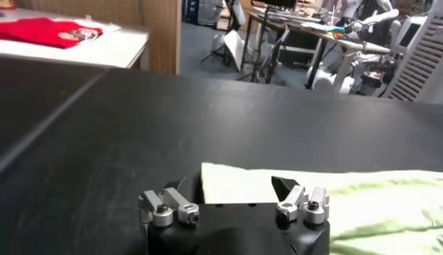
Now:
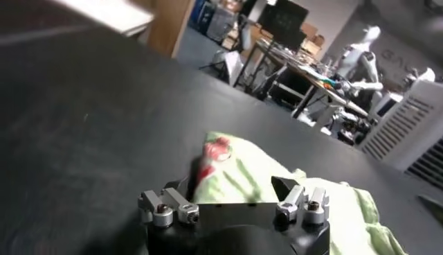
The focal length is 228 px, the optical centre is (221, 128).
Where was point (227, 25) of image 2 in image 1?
[216, 7]
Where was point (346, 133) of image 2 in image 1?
[371, 74]
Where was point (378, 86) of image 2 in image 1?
[393, 13]
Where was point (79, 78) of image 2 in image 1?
[113, 133]
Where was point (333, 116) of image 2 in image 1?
[353, 63]
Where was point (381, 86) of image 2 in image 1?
[396, 13]
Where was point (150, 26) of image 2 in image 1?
[147, 43]
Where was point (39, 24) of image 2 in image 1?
[62, 92]
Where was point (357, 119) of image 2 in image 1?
[379, 58]
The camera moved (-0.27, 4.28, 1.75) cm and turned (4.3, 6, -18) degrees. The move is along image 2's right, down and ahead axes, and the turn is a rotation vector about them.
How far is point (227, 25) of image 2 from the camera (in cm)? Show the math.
In image 1: (216, 7)
Lens distortion: small
Without the rotation = (216, 7) rotated by (-4.3, -6, 18) degrees = (227, 28)
Parallax in y = 28 - 25 = 3 px, too small to triangulate
Depth ≈ 565.8 cm
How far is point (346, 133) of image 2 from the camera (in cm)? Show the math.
In image 1: (371, 74)
Lens distortion: small
Without the rotation = (371, 74) rotated by (-4.3, -6, 18) degrees = (344, 136)
Parallax in y = 136 - 133 = 3 px, too small to triangulate
Depth ≈ 310.7 cm
